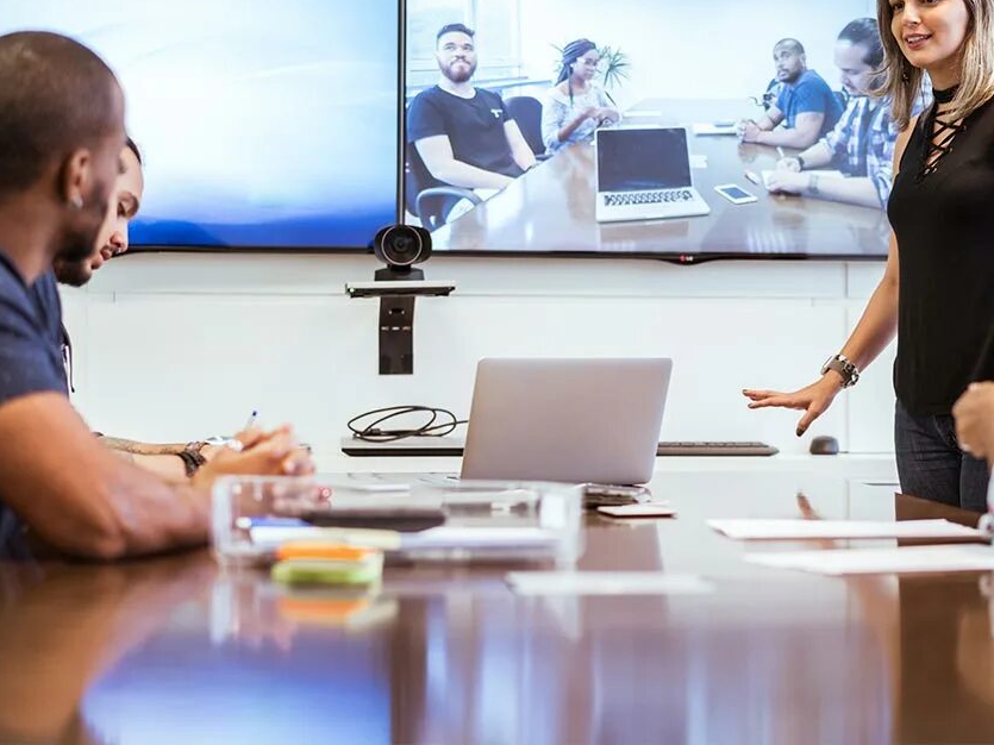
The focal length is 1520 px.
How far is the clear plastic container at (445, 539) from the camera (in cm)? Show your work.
Edges: (212, 520), (581, 520)
Physical size ≈ 37.1 cm
Size in the image = 581 − 212 = 369 px
Depth = focal length × physical size / size in the image = 1520 × 37.1 / 369 = 152.8 cm
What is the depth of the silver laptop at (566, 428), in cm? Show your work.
Edges: (468, 420), (663, 420)
Physical size ≈ 29.3 cm
Size in the image = 663 − 468 = 195 px
Depth = focal length × physical size / size in the image = 1520 × 29.3 / 195 = 228.4 cm
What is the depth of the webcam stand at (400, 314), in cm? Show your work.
Edges: (345, 289), (455, 289)
Physical size ≈ 28.3 cm
Size in the image = 455 − 345 = 110 px
Depth = focal length × physical size / size in the image = 1520 × 28.3 / 110 = 391.1 cm
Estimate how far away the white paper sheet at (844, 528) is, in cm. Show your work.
Edges: (712, 530), (980, 530)
Physical size ≈ 29.6 cm
Size in the image = 980 − 712 = 268 px
Depth = focal length × physical size / size in the image = 1520 × 29.6 / 268 = 167.9 cm
